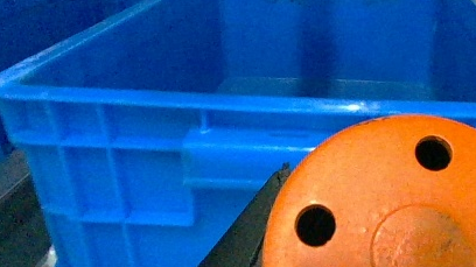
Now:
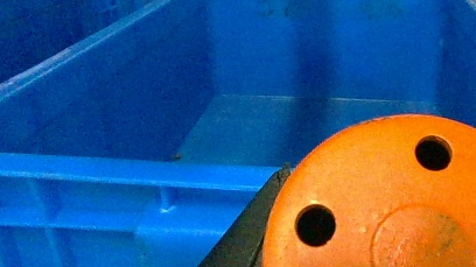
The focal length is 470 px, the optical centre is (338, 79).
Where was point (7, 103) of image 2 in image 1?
[64, 58]
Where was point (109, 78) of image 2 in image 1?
[139, 48]
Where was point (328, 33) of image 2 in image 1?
[330, 18]
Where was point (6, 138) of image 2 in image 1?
[64, 87]
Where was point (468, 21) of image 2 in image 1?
[458, 4]
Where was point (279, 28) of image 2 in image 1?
[285, 14]
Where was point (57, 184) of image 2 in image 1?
[118, 112]
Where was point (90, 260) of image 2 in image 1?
[140, 179]
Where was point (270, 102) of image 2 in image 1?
[276, 82]
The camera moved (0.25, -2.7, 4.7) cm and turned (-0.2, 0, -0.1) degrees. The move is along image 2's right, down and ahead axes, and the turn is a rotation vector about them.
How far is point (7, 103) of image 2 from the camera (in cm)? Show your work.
Same point in image 1: (64, 58)
Lens distortion: small
Without the rotation = (64, 58) rotated by (0.2, 0, 0.1) degrees = (64, 56)
Parallax in x = 64 − 7 = 57 px
Pixels from centre = 64 − 338 = -274 px
Depth = (focal length × move right − pixels from centre × move ahead) ÷ parallax = (470 × 0.25 − (-274) × 4.7) ÷ 57 = (117.5 − (-1287.8)) ÷ 57 = 1405.3 ÷ 57 = 24.7 cm
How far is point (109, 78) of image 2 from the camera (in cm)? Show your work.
Same point in image 1: (139, 48)
Lens distortion: small
Without the rotation = (139, 48) rotated by (0.2, 0, 0.1) degrees = (139, 46)
Parallax in y = 46 − 78 = -32 px
Pixels from centre = 46 − 79 = -33 px
Depth = (focal length × move down − pixels from centre × move ahead) ÷ parallax = (470 × (-2.7) − (-33) × 4.7) ÷ (-32) = (-1269 − (-155.1)) ÷ (-32) = -1113.9 ÷ (-32) = 34.8 cm
